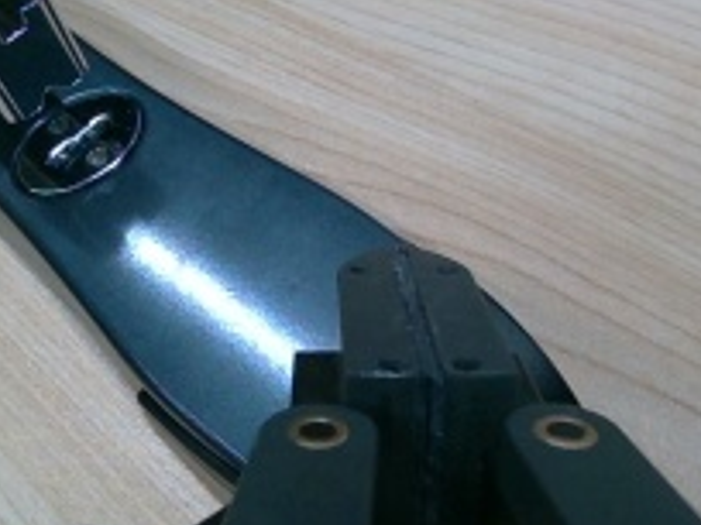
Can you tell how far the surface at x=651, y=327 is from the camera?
Close to 12.9cm.
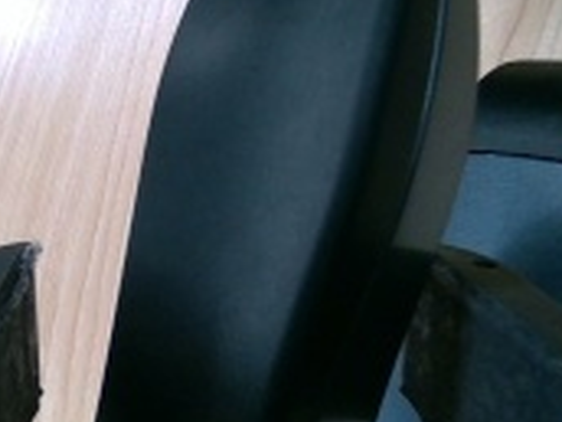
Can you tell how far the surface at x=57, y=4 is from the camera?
Close to 29.8cm.
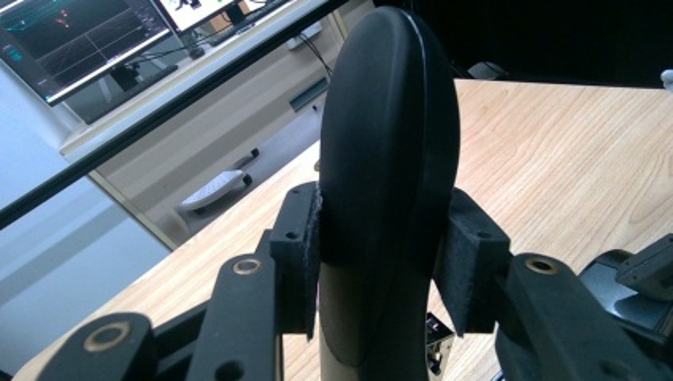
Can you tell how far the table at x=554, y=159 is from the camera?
Close to 34.3cm.
